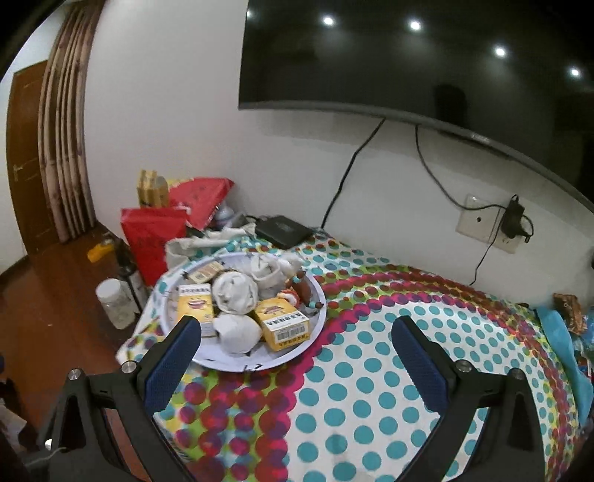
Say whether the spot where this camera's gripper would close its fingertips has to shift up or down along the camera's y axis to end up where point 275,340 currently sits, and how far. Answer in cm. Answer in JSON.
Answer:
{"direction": "down", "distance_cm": 6.5}

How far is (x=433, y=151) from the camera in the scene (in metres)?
0.363

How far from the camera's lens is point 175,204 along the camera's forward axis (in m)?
0.562

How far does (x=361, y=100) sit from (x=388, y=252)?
0.338m

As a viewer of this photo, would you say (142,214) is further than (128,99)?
No

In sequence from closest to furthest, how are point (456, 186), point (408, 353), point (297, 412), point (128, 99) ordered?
point (408, 353) → point (297, 412) → point (456, 186) → point (128, 99)

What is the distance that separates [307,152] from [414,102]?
0.277 meters

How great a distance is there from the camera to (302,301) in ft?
1.090

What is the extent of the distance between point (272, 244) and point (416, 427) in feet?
1.450

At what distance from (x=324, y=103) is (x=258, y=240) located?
32.6 cm

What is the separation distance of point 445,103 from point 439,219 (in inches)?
9.73

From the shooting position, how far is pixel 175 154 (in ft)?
2.324

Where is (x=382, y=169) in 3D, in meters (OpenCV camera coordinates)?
(0.181, -0.172, 0.433)

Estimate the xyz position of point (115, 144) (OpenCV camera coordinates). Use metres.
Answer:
(-1.091, -0.648, 0.939)

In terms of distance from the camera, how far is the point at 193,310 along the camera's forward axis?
28.4cm

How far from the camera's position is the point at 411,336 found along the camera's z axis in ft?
0.281

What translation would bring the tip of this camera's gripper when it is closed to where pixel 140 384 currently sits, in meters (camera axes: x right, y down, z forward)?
(-0.054, 0.009, -0.075)

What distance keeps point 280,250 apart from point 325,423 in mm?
357

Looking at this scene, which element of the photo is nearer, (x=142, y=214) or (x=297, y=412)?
(x=297, y=412)

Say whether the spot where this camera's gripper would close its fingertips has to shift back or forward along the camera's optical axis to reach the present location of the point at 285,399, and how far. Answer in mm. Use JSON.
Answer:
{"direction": "forward", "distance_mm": 93}

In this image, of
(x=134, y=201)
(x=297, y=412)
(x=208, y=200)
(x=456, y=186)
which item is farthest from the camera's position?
(x=134, y=201)

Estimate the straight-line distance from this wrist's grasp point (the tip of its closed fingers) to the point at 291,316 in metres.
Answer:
0.153

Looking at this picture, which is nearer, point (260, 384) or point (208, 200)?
point (260, 384)

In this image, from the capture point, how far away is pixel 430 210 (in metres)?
0.417

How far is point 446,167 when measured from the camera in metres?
0.362

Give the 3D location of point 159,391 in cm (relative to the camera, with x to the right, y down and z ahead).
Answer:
(-5.0, 5.1, 6.1)

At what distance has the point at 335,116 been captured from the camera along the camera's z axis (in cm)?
42.6
